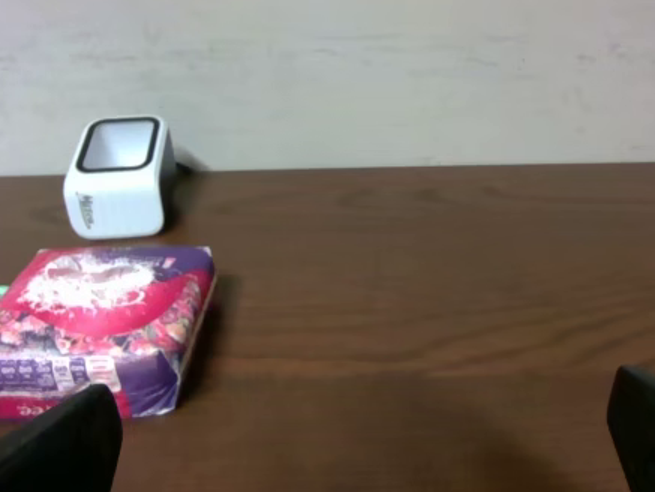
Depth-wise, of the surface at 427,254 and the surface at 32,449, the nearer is the surface at 32,449.
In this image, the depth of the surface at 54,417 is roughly 3 inches.
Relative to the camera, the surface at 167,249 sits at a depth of 14 inches.
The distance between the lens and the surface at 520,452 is 10 inches.
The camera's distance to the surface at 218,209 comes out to 21 inches.
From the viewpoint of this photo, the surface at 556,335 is 13 inches away.
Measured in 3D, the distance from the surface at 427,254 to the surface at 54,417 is 15 inches.
